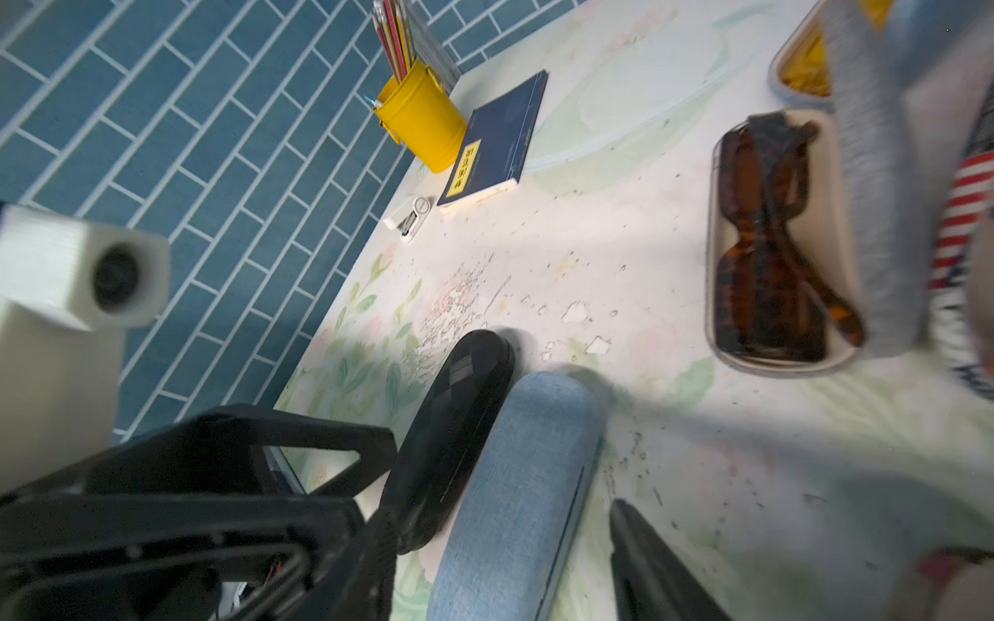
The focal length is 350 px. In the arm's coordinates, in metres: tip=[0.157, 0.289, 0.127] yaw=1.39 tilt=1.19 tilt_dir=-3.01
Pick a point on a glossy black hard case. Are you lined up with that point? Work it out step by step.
Glossy black hard case: at (457, 418)
Where the gripper would land if lowered straight down: (652, 554)
Gap right in the image ≈ -0.106 m
Gap up in the image ≈ 0.077 m
Image right, in the arm's axes = (cos(yaw), sin(yaw)) = (cos(1.39), sin(1.39)) = (0.180, 0.984)
Image up, in the arm's axes = (-sin(yaw), cos(yaw)) = (-0.984, 0.180)
Move = gap right × image right + gap up × image up = -0.106 × (0.180, 0.984) + 0.077 × (-0.984, 0.180) = (-0.095, -0.090) m
Goal = tip + move = (0.157, 0.289) + (-0.095, -0.090) = (0.062, 0.199) m
Length of the move = √((-0.095)² + (-0.090)²) = 0.131 m
Lined up (within 0.02 m)? 0.131 ≥ 0.02, so no
